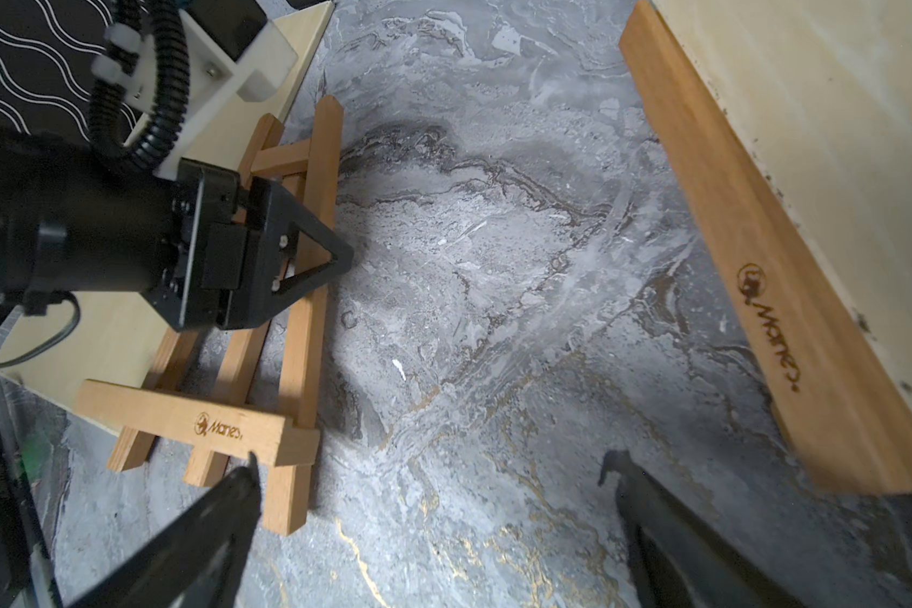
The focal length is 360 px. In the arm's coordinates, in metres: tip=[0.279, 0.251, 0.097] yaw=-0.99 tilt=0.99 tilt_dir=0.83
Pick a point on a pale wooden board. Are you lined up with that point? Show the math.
Pale wooden board: at (832, 53)
Going straight down, the gripper lands at: (508, 488)
Gap right in the image ≈ 0.118 m
Gap up in the image ≈ 0.102 m
Image right, in the arm's axes = (cos(yaw), sin(yaw)) = (cos(-0.99), sin(-0.99)) = (0.549, -0.836)
Image up, in the arm's axes = (-sin(yaw), cos(yaw)) = (0.836, 0.549)
Move = gap right × image right + gap up × image up = 0.118 × (0.549, -0.836) + 0.102 × (0.836, 0.549) = (0.150, -0.043) m
Goal = tip + move = (0.279, 0.251) + (0.150, -0.043) = (0.429, 0.208) m
Length of the move = √(0.150² + (-0.043)²) = 0.156 m
Lined up (within 0.02 m)? 0.156 ≥ 0.02, so no
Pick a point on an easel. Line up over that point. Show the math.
Easel: at (213, 422)
Going straight down, the gripper lands at: (508, 488)
Gap right in the image ≈ -0.146 m
Gap up in the image ≈ 0.028 m
Image right, in the arm's axes = (cos(yaw), sin(yaw)) = (cos(-0.99), sin(-0.99)) = (0.549, -0.836)
Image up, in the arm's axes = (-sin(yaw), cos(yaw)) = (0.836, 0.549)
Move = gap right × image right + gap up × image up = -0.146 × (0.549, -0.836) + 0.028 × (0.836, 0.549) = (-0.057, 0.137) m
Goal = tip + move = (0.279, 0.251) + (-0.057, 0.137) = (0.222, 0.388) m
Length of the move = √((-0.057)² + 0.137²) = 0.148 m
Lined up before moving (within 0.02 m)? 0.148 ≥ 0.02, so no
